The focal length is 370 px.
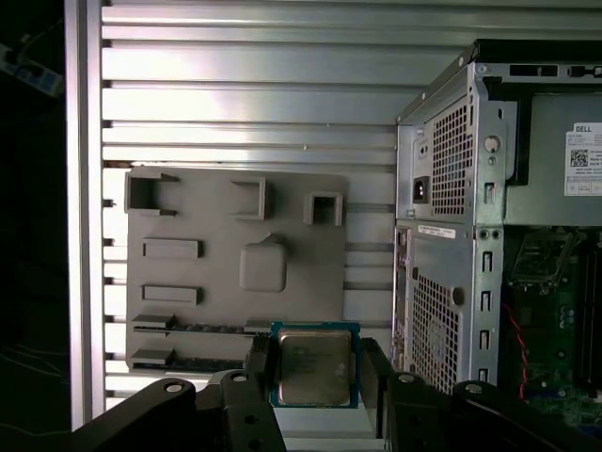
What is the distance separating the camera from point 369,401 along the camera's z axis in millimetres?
128

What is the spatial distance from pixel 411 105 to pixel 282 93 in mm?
128

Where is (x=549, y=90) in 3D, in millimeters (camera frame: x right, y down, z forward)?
(144, -82, 212)

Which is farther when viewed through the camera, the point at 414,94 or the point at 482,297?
the point at 414,94

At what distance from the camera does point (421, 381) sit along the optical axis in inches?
4.26

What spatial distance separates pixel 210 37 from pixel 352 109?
15.9 cm

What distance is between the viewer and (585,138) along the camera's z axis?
217 millimetres

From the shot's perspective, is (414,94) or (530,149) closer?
(530,149)

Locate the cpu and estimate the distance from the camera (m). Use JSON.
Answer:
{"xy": [312, 368], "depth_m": 0.154}

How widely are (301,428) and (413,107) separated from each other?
33.1 centimetres

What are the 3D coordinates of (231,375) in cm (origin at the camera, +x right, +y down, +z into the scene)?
(-2.0, 4.3, 11.2)

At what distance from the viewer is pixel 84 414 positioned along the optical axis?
0.39m

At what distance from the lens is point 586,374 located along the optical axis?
0.36 m

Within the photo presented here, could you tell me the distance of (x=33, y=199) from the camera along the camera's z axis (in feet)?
3.97

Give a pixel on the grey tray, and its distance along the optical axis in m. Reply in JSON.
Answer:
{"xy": [208, 273], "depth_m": 0.373}

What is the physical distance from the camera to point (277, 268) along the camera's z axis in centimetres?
23.3

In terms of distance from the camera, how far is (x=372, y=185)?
0.38 metres

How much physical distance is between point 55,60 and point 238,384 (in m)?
1.45
